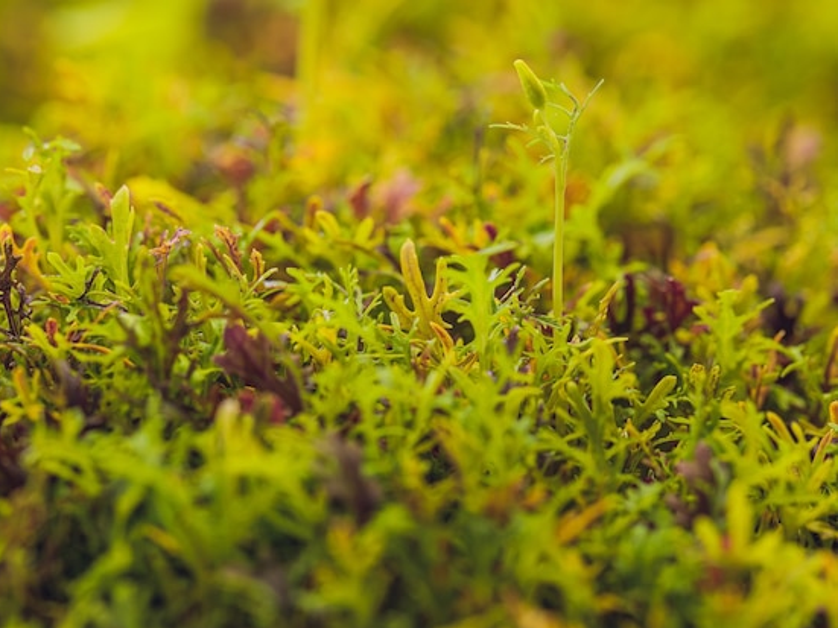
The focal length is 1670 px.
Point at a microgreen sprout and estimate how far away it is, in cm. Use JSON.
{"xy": [552, 154], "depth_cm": 33.4}
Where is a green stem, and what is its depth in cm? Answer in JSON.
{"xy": [558, 230], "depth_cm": 32.8}
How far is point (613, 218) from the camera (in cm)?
43.5
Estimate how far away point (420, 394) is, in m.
0.295
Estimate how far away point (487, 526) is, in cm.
27.4
